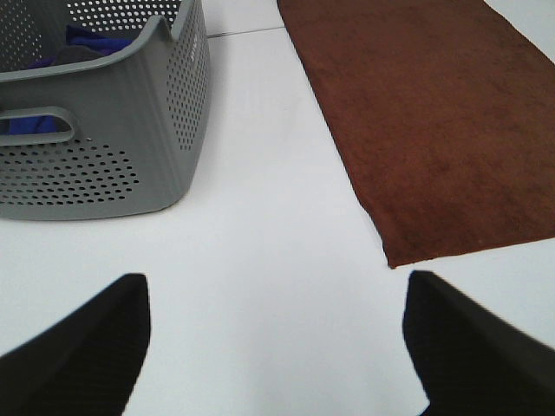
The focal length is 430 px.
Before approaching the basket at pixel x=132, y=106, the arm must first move 12 centimetres left and 1 centimetre up.
